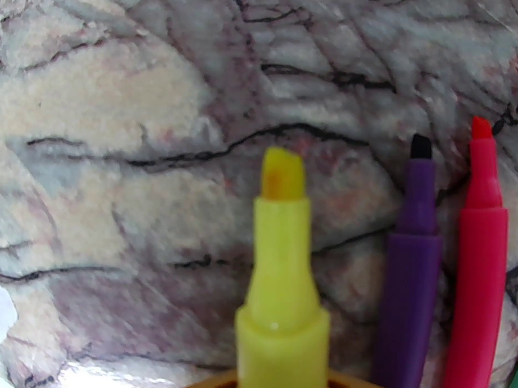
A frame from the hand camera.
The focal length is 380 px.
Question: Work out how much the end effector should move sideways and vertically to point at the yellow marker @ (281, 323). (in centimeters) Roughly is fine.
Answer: left by 0 centimeters and up by 4 centimeters

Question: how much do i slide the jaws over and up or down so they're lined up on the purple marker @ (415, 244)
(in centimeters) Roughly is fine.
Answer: right by 3 centimeters and up by 3 centimeters

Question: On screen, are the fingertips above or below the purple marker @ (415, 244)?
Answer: below

